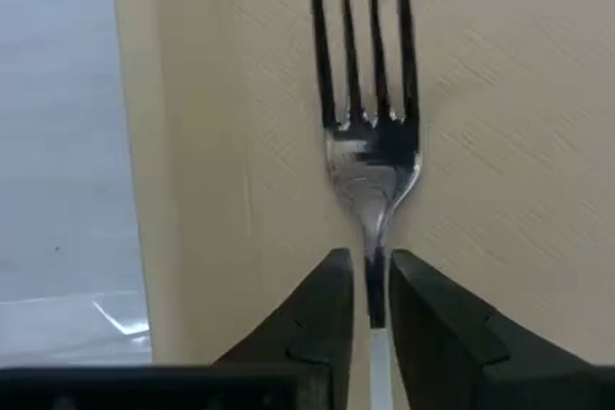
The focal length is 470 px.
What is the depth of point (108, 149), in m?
0.165
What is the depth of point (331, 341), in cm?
6.4
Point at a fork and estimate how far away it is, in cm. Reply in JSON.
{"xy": [373, 141], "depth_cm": 14.4}
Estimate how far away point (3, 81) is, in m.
0.170
